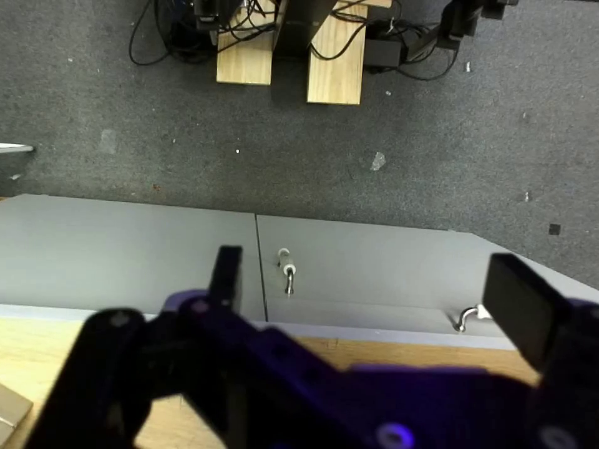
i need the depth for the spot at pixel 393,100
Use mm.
1208 mm
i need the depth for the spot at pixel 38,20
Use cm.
107.7 cm
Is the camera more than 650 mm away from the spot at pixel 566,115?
Yes
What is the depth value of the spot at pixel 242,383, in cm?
9.3 cm
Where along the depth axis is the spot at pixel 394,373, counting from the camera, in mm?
99 mm
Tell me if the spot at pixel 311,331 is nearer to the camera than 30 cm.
No
